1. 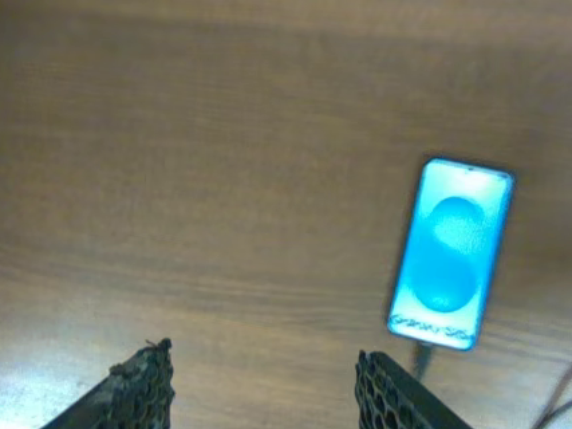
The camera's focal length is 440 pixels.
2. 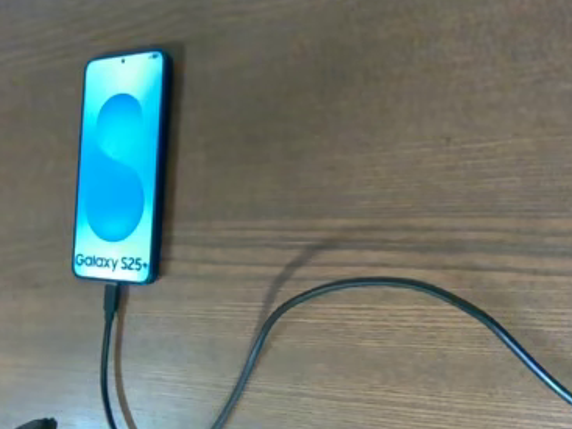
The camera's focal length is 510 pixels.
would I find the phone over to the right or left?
Left
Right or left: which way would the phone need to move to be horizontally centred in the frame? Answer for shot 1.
Left
